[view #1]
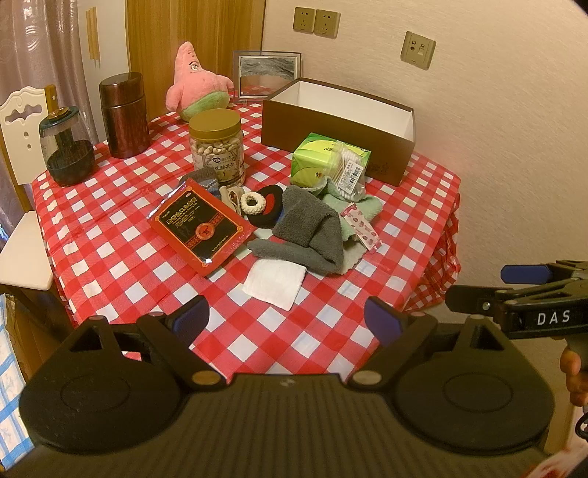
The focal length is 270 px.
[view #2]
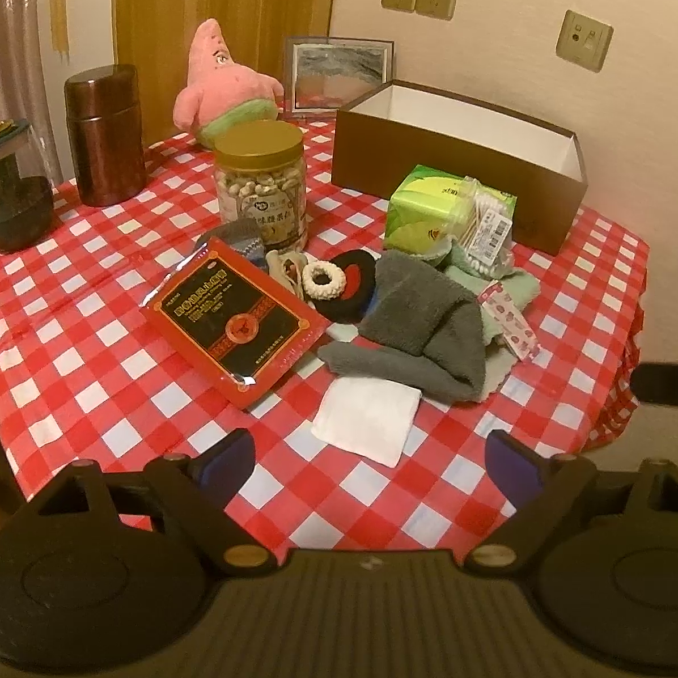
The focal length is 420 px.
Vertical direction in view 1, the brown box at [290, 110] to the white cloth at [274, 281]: down.
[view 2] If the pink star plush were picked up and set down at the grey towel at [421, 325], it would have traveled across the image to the right.
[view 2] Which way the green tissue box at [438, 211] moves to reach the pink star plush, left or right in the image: left.
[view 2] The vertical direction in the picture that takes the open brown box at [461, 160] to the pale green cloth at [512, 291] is down.
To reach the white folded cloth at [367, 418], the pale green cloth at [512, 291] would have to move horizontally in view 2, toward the left.
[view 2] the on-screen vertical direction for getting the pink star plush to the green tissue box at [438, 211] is down
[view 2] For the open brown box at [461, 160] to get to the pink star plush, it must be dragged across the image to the left.
